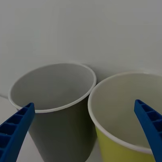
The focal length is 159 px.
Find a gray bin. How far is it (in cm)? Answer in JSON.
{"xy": [63, 140], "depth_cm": 35.0}
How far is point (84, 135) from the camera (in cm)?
37.7
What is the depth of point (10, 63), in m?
0.619
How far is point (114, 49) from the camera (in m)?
0.396
